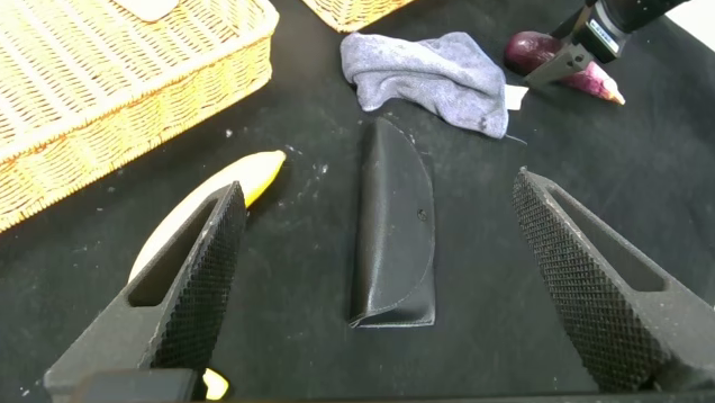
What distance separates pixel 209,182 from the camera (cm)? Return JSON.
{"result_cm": 26.7}

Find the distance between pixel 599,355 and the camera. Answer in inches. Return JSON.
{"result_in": 3.3}

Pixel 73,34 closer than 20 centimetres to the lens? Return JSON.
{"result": false}

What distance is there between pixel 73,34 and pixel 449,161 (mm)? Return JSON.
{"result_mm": 369}

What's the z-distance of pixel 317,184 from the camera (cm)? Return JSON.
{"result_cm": 32.2}

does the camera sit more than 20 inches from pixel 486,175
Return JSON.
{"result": false}

